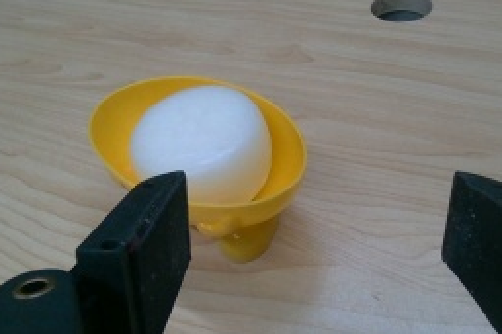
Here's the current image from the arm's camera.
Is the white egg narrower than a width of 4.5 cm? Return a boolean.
False
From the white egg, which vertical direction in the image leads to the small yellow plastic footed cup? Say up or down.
Down.
